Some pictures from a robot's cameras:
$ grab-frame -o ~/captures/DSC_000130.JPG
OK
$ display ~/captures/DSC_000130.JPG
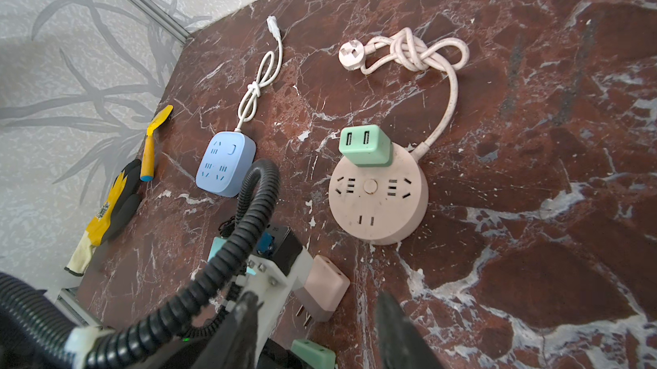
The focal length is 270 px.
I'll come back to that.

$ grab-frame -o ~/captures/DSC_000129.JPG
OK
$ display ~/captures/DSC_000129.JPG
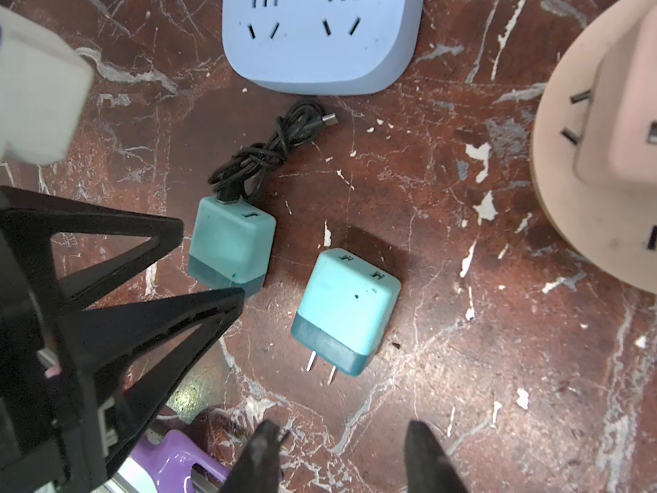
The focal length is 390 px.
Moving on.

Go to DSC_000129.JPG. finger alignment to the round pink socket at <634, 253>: right by 4 in and up by 1 in
